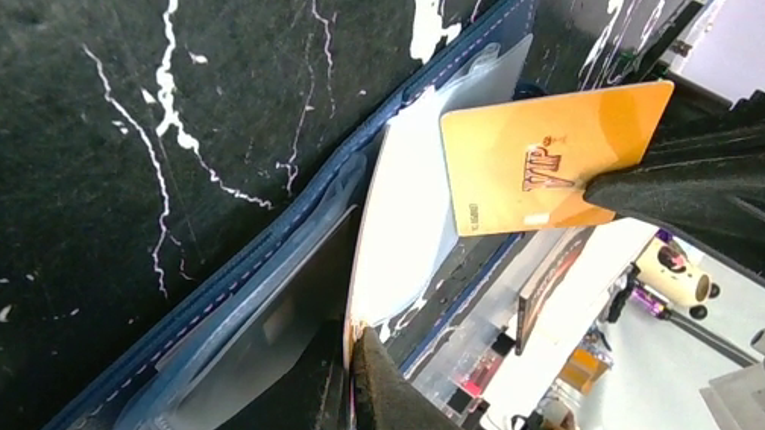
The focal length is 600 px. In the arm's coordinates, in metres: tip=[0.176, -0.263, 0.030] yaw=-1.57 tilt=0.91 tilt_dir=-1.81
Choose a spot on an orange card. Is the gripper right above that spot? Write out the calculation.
Orange card: at (524, 157)
Going straight down, the gripper lands at: (327, 316)
Gap right in the picture ≈ 0.068 m
Gap up in the picture ≈ 0.008 m
Picture right, in the arm's axes = (cos(yaw), sin(yaw)) = (cos(-1.57), sin(-1.57)) = (0.001, -1.000)
Picture up, in the arm's axes = (-sin(yaw), cos(yaw)) = (1.000, 0.001)
Move = gap right × picture right + gap up × picture up = 0.068 × (0.001, -1.000) + 0.008 × (1.000, 0.001) = (0.008, -0.068) m
New position = tip + move = (0.176, -0.263) + (0.008, -0.068) = (0.184, -0.331) m
Length of the move = √(0.008² + (-0.068)²) = 0.068 m
Lined up (within 0.02 m)? 0.068 ≥ 0.02, so no
